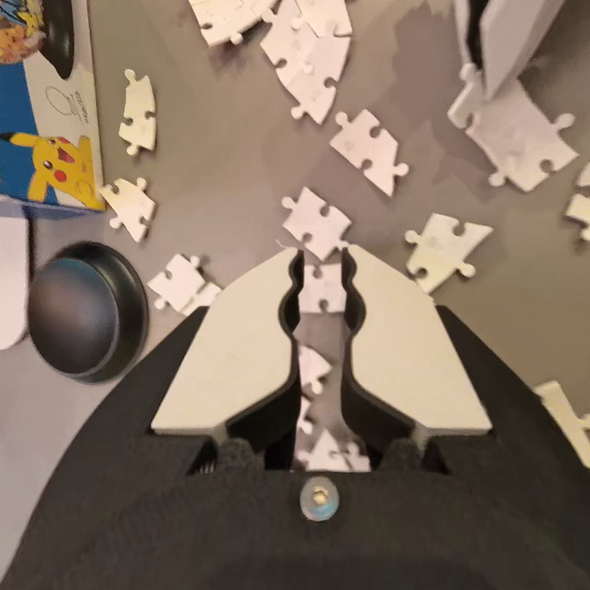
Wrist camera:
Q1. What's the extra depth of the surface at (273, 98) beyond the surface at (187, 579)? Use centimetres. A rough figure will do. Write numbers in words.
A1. twelve centimetres

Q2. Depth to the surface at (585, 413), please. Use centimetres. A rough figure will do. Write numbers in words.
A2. thirteen centimetres

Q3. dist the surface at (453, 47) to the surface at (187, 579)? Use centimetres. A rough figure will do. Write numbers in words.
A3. nineteen centimetres

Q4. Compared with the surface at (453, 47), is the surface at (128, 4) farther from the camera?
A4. yes

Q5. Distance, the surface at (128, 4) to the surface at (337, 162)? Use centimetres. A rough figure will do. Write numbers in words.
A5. sixteen centimetres

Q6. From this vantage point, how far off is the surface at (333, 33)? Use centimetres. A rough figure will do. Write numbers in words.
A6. fourteen centimetres

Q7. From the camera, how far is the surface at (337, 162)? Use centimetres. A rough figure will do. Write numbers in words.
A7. sixteen centimetres

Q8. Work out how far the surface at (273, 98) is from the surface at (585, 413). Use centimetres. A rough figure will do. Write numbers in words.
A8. twenty-one centimetres

